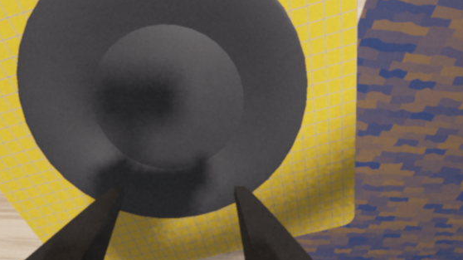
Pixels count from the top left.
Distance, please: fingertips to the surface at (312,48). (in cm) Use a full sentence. The separation between the fingertips and the surface at (312,48) measures 17 centimetres.
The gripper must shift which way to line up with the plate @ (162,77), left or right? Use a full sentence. In the photo, the plate @ (162,77) is found to the left of the gripper.
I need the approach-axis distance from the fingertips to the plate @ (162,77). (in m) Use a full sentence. Ignoring sideways offset, the plate @ (162,77) is ahead of the fingertips along the approach axis by 0.10 metres.
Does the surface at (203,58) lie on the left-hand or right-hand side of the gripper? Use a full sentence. The lateral correction needed for the surface at (203,58) is to the right.
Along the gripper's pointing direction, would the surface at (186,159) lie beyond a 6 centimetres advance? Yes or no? yes
